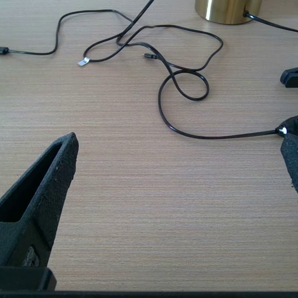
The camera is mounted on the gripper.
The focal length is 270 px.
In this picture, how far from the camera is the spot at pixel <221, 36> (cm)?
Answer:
45.3 cm
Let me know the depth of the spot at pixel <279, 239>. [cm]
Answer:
27.1 cm
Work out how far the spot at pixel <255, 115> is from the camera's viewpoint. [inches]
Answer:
14.1 in
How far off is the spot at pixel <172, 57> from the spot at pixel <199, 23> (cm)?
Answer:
10.6 cm
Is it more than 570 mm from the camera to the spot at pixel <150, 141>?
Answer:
no
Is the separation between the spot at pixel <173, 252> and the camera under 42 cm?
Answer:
yes
